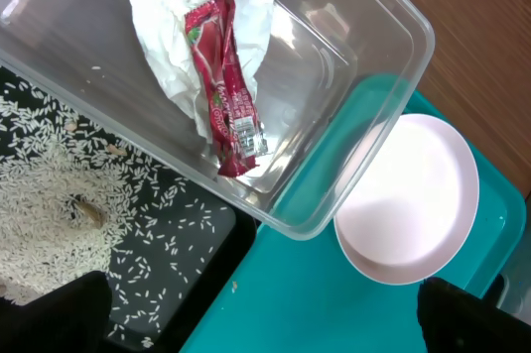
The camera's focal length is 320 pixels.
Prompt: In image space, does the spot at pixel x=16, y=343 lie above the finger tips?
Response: nope

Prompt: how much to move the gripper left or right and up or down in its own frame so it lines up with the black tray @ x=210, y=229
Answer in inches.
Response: 2.1 inches left, 4.3 inches down

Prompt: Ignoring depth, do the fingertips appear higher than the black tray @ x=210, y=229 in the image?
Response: nope

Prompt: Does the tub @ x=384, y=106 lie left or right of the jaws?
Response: right

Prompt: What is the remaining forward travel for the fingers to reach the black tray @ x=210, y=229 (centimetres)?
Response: roughly 18.3 centimetres

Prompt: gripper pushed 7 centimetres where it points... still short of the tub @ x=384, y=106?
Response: yep

